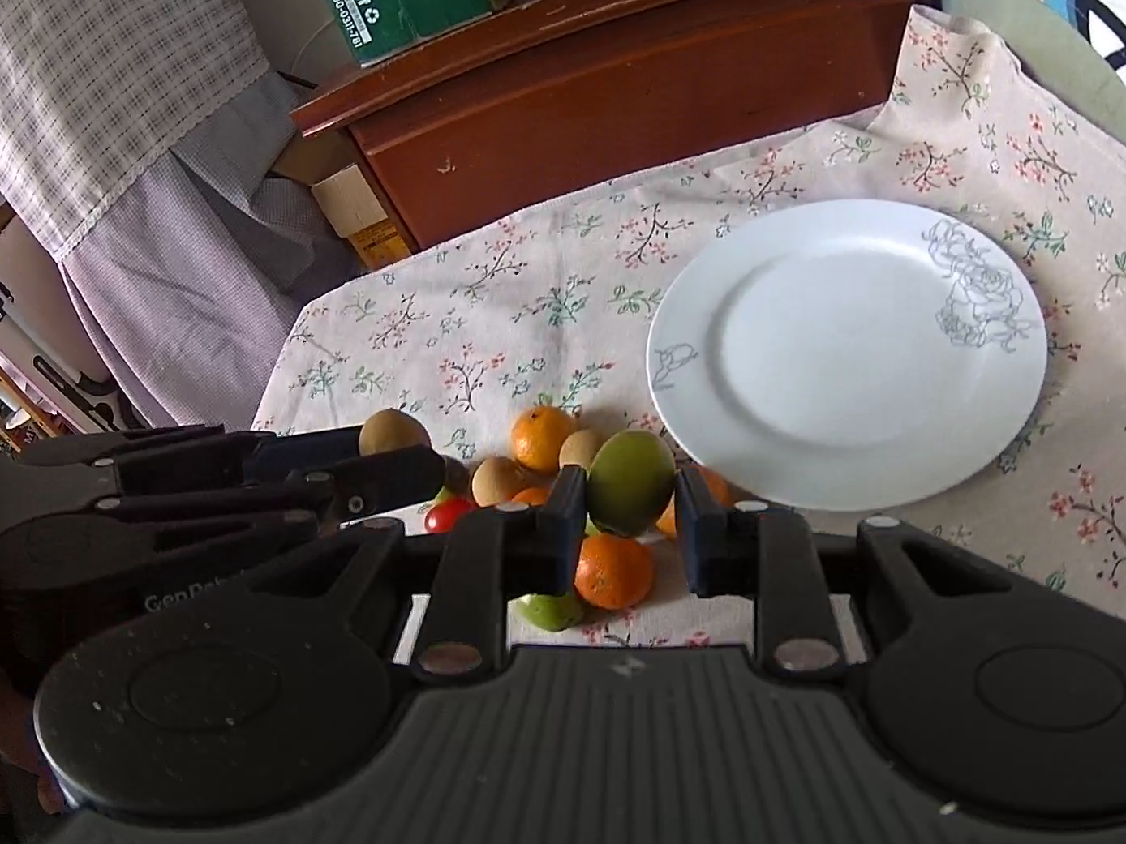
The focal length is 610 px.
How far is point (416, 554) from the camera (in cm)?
8.8
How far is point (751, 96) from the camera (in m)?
0.407
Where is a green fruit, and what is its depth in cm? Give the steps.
Pixel: (633, 472)
Endpoints: (617, 533), (643, 430)
Size in pixels = √((643 − 617)² + (533 − 430)²) = 106 px
True size ≈ 2.6 cm
Distance from the camera = focal length × true size / size in pixels = 610 × 2.6 / 106 = 15.0 cm
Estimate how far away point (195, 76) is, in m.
0.480
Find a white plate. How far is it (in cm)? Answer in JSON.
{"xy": [844, 354], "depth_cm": 28.9}
